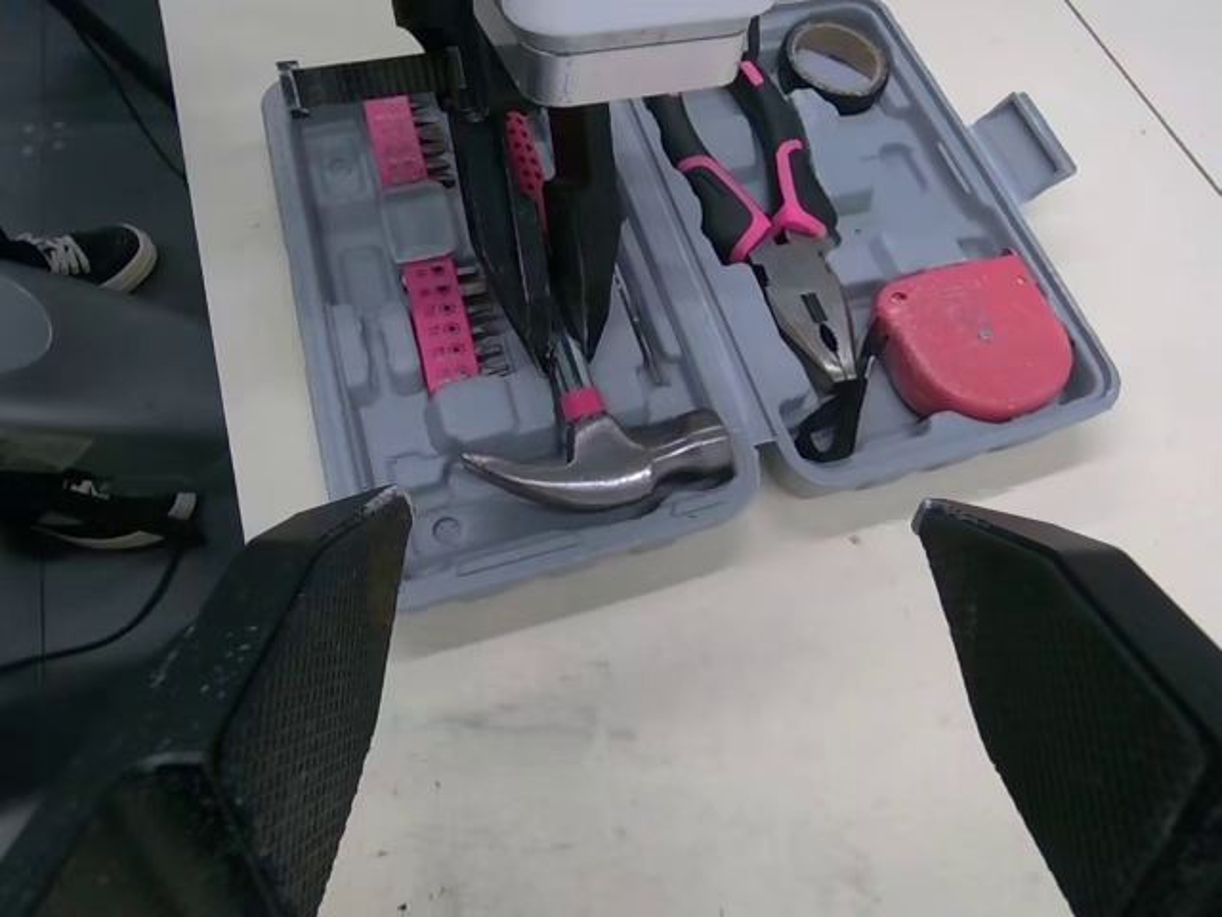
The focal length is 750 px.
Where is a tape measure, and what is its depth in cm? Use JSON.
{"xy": [972, 335], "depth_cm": 23.8}
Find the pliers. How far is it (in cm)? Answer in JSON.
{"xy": [797, 287], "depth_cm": 24.7}
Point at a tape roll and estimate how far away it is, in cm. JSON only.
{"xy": [841, 58], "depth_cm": 29.6}
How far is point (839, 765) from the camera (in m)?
0.204
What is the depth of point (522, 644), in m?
0.210
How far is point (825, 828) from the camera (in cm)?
19.7
